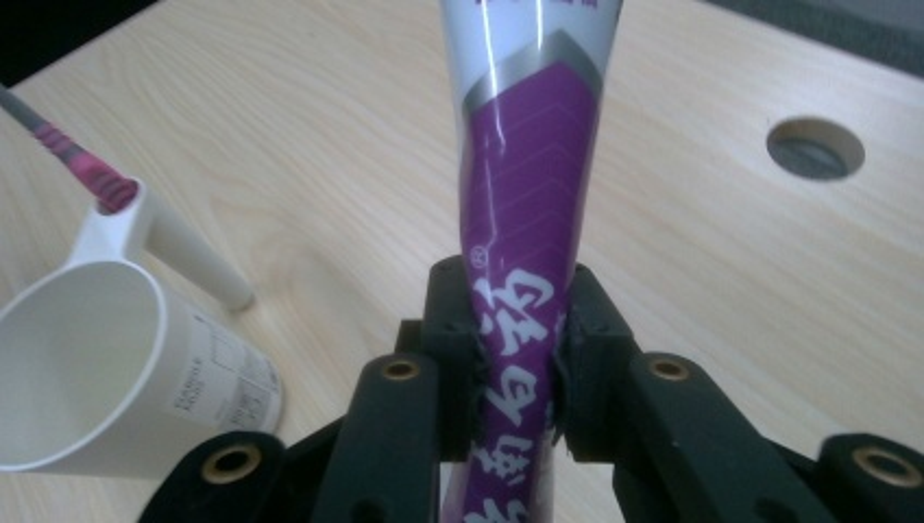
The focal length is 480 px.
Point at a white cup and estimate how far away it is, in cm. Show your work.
Position in the image: (90, 325)
Edge pixels: (140, 186), (140, 476)
Size in pixels = 476 - 186 = 290 px
Physical size ≈ 11.7 cm
Distance = focal length × physical size / size in pixels = 480 × 11.7 / 290 = 19.4 cm
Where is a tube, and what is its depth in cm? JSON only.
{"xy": [528, 46], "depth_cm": 6.7}
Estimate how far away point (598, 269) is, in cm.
25.5
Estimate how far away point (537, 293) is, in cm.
7.4
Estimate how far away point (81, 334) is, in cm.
19.9
